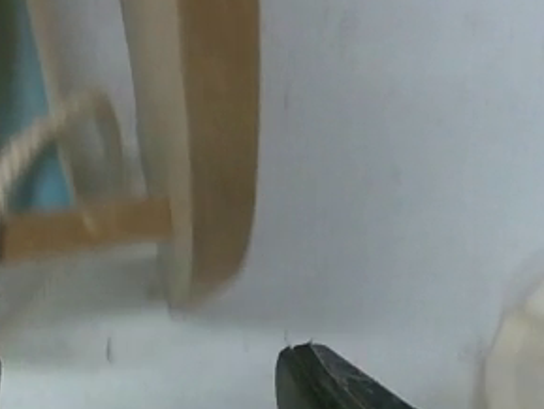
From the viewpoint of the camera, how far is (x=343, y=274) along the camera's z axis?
0.340m

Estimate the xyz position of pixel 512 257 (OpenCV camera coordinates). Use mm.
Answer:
(97, 22, 353)

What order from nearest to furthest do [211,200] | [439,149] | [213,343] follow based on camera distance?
[211,200] < [213,343] < [439,149]

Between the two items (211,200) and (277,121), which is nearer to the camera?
(211,200)

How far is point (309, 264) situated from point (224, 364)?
0.053 meters

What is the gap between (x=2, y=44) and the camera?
209 mm

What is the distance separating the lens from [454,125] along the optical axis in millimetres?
360

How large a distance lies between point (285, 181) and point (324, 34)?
66 millimetres

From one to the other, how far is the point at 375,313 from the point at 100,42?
0.522 feet

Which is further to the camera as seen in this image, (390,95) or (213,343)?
(390,95)

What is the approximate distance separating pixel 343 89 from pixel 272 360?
11.7 centimetres

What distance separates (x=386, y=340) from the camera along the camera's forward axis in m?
0.338

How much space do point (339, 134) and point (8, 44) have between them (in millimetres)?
171

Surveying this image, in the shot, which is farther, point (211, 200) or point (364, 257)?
point (364, 257)

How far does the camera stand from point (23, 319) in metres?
0.316

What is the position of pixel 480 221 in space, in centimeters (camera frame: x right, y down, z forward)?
(8.5, 0.8, 35.4)

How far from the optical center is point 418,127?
357 millimetres

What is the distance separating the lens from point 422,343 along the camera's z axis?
340 mm

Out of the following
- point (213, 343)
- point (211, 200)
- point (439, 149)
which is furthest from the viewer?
point (439, 149)

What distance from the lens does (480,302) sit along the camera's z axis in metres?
0.347

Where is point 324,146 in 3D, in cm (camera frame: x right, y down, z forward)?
(2.1, -2.4, 34.9)

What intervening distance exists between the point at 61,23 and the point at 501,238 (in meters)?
0.204

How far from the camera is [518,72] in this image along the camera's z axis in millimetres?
369
